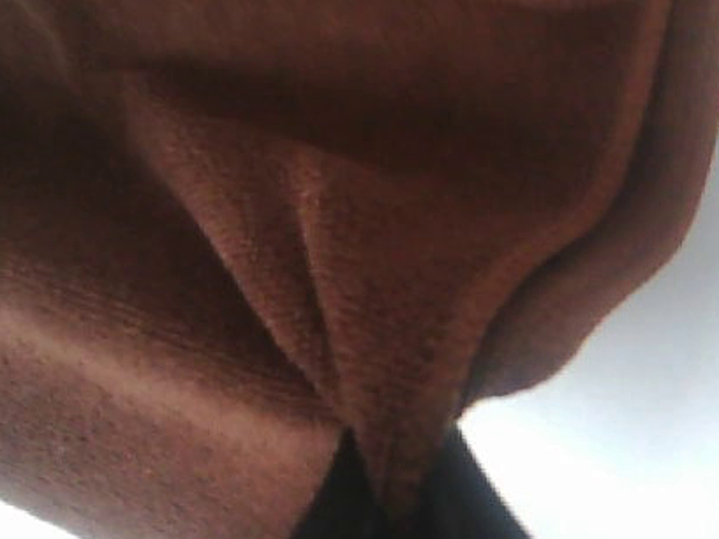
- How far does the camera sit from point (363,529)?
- 3.5 inches, roughly.
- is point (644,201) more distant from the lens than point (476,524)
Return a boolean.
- True
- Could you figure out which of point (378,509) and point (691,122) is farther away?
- It's point (691,122).
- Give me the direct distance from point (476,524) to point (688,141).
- approx 3.4 inches
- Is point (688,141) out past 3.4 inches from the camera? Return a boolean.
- True
